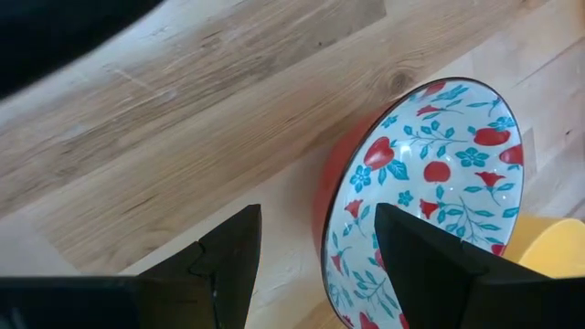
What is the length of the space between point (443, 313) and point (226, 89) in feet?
0.376

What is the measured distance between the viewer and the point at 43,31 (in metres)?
0.102

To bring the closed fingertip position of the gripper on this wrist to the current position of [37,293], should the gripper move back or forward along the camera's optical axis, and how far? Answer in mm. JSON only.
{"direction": "back", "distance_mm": 75}

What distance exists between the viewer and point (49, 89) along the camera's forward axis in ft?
0.349

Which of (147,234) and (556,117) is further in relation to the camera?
(556,117)

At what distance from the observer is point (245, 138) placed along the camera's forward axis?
5.56 inches

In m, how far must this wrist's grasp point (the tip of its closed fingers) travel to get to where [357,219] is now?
0.065

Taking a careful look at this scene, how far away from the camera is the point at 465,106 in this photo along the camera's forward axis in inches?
5.24

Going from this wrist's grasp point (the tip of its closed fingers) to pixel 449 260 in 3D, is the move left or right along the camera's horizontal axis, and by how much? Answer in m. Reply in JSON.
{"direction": "right", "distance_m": 0.024}

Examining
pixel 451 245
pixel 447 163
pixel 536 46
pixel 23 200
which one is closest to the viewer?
pixel 451 245

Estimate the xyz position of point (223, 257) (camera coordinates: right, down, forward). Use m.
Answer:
(-0.016, 0.020, 0.066)

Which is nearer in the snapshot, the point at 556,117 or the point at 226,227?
the point at 226,227

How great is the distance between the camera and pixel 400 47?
0.552 feet

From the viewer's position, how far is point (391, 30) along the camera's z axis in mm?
163

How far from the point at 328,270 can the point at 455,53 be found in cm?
16.1

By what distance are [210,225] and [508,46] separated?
234 millimetres

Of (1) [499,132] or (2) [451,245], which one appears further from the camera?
(1) [499,132]

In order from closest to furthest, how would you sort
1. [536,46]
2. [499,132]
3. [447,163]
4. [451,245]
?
[451,245], [499,132], [447,163], [536,46]

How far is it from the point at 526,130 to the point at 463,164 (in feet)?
0.427

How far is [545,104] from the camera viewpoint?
0.798ft

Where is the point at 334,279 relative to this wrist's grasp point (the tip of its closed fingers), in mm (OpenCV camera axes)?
(7, 28, 16)

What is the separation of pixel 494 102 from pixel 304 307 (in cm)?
14.9

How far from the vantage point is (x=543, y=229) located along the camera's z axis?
0.634 ft

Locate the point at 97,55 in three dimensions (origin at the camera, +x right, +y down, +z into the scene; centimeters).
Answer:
(-7.4, -4.2, 11.0)

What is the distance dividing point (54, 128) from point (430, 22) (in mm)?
195

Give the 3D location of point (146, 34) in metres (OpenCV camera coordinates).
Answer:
(-0.058, -0.052, 0.115)

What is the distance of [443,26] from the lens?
0.586ft
